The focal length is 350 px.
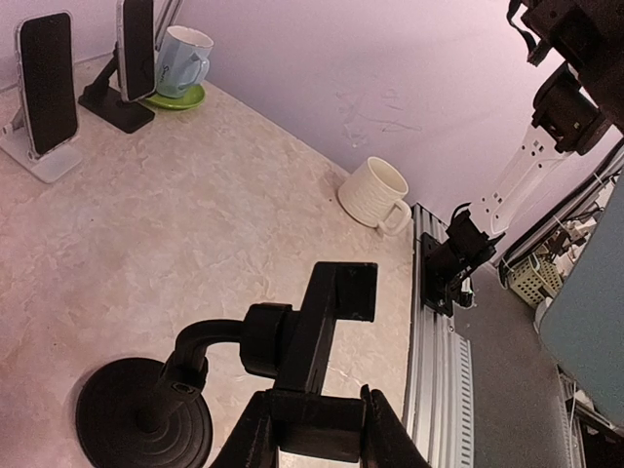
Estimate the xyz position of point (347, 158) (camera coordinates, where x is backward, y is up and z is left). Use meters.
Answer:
(-0.770, 0.174, -0.079)

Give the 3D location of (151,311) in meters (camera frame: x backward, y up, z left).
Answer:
(-0.294, -0.072, 0.151)

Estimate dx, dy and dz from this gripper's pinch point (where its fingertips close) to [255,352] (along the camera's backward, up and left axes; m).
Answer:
(-0.005, 0.015, 0.019)

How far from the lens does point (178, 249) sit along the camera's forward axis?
35.7 centimetres

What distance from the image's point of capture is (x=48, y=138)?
0.931 feet

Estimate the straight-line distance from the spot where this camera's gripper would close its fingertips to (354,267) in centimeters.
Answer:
5.1

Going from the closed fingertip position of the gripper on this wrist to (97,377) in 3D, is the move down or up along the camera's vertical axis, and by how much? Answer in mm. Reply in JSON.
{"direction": "down", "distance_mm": 62}

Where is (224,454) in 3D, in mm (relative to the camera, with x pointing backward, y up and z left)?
(-61, -46, 19)

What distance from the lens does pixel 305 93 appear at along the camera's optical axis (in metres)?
0.70

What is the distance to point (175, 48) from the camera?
0.45 m

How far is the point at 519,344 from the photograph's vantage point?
62.1 centimetres

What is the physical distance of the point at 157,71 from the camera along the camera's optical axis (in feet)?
1.59

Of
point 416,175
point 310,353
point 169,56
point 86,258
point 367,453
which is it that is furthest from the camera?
point 416,175

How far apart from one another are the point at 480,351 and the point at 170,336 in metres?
0.50

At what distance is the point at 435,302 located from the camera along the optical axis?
1.757 ft

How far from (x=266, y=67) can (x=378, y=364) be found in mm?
624

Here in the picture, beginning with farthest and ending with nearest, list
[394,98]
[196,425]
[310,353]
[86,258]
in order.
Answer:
[394,98], [86,258], [196,425], [310,353]

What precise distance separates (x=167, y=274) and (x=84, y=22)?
500 millimetres

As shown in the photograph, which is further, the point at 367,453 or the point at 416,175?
the point at 416,175

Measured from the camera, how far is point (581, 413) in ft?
1.86

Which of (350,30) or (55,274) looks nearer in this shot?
(55,274)

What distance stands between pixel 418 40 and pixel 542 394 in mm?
764

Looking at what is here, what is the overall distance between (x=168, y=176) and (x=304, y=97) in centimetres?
40.4

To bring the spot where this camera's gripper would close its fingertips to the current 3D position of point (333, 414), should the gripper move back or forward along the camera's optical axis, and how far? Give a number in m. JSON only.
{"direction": "back", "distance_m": 0.021}

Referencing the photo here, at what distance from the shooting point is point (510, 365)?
1.815 feet

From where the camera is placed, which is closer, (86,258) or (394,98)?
(86,258)

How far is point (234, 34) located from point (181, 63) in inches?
10.01
